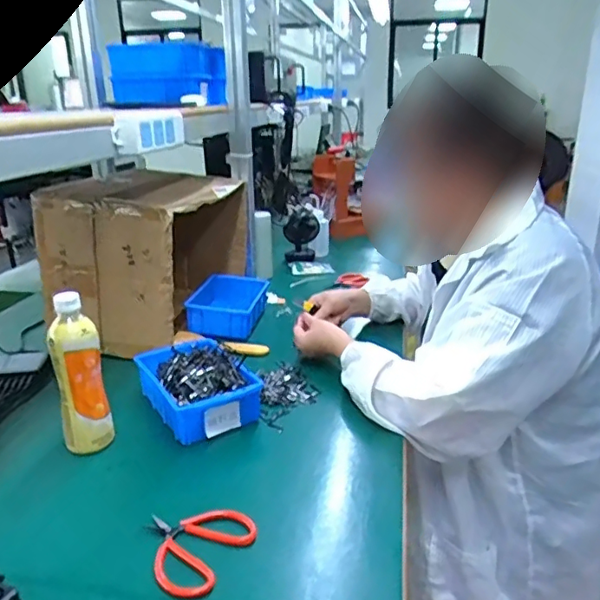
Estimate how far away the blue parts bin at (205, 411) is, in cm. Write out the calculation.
Edges: (152, 407), (258, 376)
Real span ≈ 16.8 cm
Apparent span = sqrt((258 - 152)^2 + (407 - 376)^2) = 110 px
Focal length ≈ 550 px
Depth = focal length * real span / apparent span = 550 * 16.8 / 110 = 84.0 cm
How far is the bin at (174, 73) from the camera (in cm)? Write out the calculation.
Edges: (110, 76), (225, 73)
Real span ≈ 26.7 cm
Apparent span = sqrt((225 - 110)^2 + (76 - 73)^2) = 115 px
Depth = focal length * real span / apparent span = 550 * 26.7 / 115 = 127.7 cm
